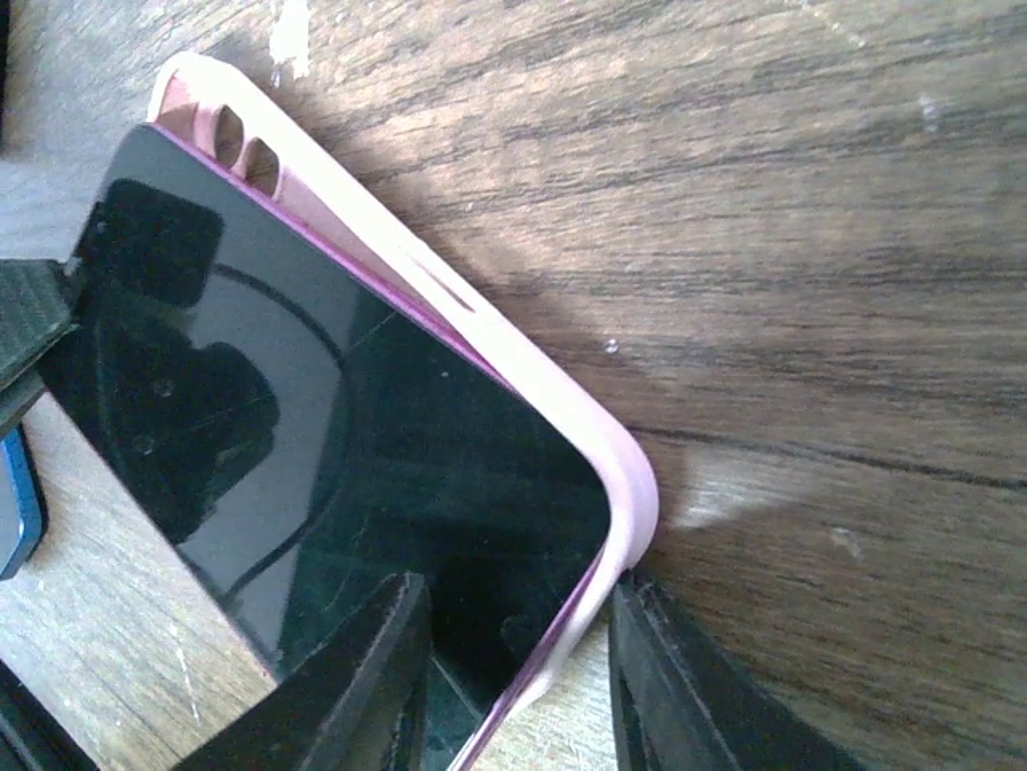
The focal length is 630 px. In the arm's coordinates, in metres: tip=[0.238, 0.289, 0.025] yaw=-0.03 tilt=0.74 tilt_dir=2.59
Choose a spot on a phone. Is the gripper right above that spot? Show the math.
Phone: pixel (300, 418)
Going straight down, the gripper lands at: (520, 611)
Offset right in the image ≈ -0.043 m
Offset up in the image ≈ 0.027 m
Image right, in the arm's axes = (cos(yaw), sin(yaw)) = (cos(-0.03), sin(-0.03)) = (1.000, -0.030)
Image up, in the arm's axes = (-sin(yaw), cos(yaw)) = (0.030, 1.000)
Move = offset right × image right + offset up × image up = -0.043 × (1.000, -0.030) + 0.027 × (0.030, 1.000) = (-0.042, 0.028) m
Target = tip + move = (0.238, 0.289) + (-0.042, 0.028) = (0.196, 0.317) m
Length of the move = √((-0.042)² + 0.028²) = 0.050 m
Lined up (within 0.02 m)? 0.050 ≥ 0.02, so no
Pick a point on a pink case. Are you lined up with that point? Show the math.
Pink case: pixel (323, 201)
Going straight down, the gripper lands at: (520, 611)
Offset right in the image ≈ -0.055 m
Offset up in the image ≈ 0.068 m
Image right, in the arm's axes = (cos(yaw), sin(yaw)) = (cos(-0.03), sin(-0.03)) = (1.000, -0.030)
Image up, in the arm's axes = (-sin(yaw), cos(yaw)) = (0.030, 1.000)
Move = offset right × image right + offset up × image up = -0.055 × (1.000, -0.030) + 0.068 × (0.030, 1.000) = (-0.053, 0.070) m
Target = tip + move = (0.238, 0.289) + (-0.053, 0.070) = (0.185, 0.359) m
Length of the move = √((-0.053)² + 0.070²) = 0.088 m
Lined up (within 0.02 m)? 0.088 ≥ 0.02, so no
